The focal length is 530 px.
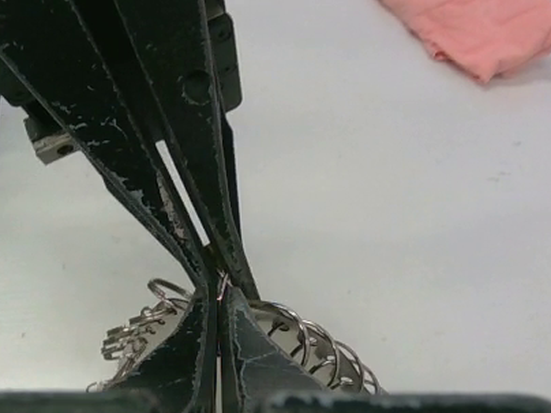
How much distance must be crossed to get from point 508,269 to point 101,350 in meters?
0.322

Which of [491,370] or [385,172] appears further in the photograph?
[385,172]

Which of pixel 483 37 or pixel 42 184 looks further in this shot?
pixel 483 37

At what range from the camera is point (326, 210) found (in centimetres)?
45.2

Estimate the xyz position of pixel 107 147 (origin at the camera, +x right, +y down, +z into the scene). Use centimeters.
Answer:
(-4.3, -1.5, 13.5)

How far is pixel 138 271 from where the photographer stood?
1.257ft

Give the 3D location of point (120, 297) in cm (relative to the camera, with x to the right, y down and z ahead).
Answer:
(-11.0, 6.5, 36.7)

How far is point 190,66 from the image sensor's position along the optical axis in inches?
5.17

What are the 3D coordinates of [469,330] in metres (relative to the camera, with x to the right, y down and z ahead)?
(0.142, 0.092, 0.400)

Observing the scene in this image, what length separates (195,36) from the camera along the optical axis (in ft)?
0.416

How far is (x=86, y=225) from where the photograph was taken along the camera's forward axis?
1.318ft

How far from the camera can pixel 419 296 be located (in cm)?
41.2

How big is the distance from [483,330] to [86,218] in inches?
12.28

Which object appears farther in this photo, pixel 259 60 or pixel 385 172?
pixel 259 60

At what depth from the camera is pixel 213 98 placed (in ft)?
0.457

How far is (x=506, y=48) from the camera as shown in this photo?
597mm

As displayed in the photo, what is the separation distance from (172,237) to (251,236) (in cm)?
27.2

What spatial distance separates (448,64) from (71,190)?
434mm

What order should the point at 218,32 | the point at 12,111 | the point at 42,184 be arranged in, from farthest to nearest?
the point at 12,111
the point at 42,184
the point at 218,32

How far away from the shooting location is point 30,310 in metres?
0.349

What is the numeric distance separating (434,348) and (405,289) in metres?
0.049

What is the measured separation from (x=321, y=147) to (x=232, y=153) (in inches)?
13.14

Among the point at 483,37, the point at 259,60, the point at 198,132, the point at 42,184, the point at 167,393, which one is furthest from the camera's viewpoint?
the point at 483,37
